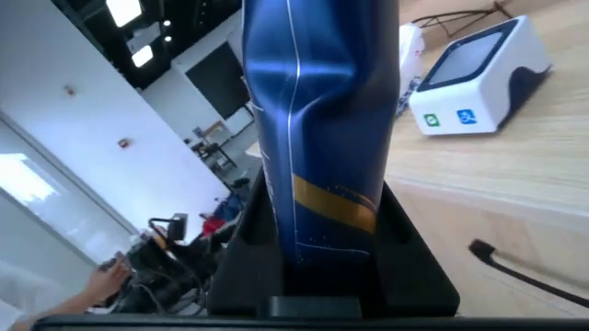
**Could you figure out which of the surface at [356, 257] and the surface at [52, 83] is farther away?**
The surface at [52, 83]

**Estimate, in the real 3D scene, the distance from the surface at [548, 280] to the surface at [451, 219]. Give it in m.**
0.095 m

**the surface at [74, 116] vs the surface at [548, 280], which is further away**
The surface at [74, 116]

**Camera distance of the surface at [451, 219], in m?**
0.334 m

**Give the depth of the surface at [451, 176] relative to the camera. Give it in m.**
0.306 m

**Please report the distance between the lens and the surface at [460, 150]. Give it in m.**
0.325 m

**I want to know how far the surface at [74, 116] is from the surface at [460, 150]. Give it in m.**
3.660 m

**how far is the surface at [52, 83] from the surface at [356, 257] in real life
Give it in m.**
3.806 m

